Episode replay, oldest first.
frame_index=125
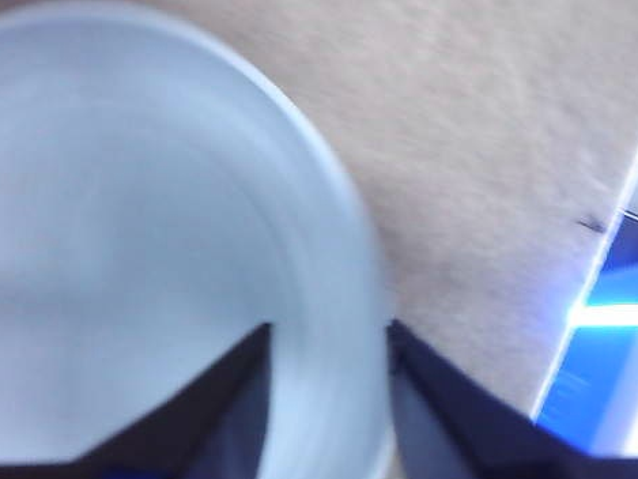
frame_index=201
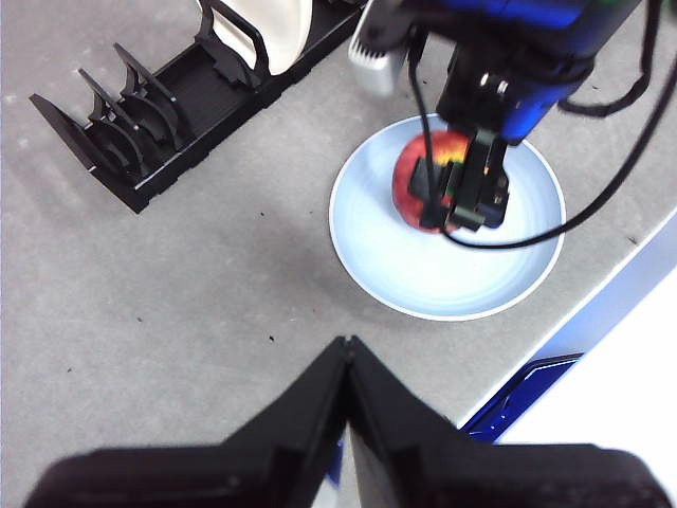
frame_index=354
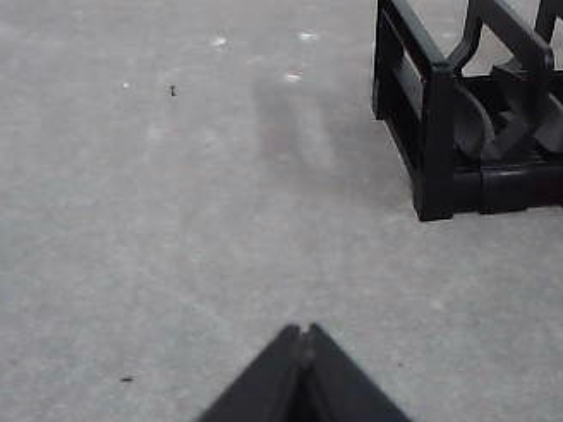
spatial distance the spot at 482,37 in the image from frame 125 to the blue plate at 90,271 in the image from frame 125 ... 156 millimeters
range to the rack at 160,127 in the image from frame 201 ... 485 millimeters
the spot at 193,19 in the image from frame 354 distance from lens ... 589 millimeters
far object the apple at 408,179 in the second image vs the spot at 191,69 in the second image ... The spot at 191,69 in the second image
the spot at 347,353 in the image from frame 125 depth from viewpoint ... 114 millimeters
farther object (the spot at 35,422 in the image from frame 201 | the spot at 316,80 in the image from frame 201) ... The spot at 316,80 in the image from frame 201
